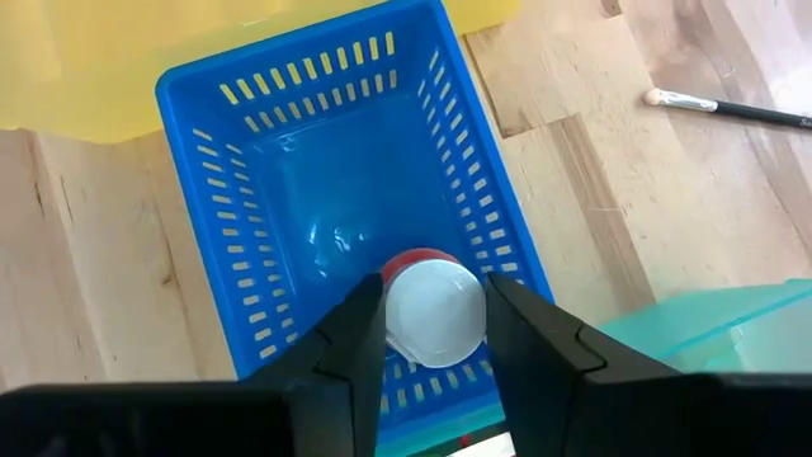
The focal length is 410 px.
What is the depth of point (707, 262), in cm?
20.9
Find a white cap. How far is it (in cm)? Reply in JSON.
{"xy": [435, 296], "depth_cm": 10.1}
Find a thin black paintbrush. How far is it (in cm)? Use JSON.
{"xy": [657, 97], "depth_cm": 21.5}
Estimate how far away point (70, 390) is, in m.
0.035
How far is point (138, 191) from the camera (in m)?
0.205
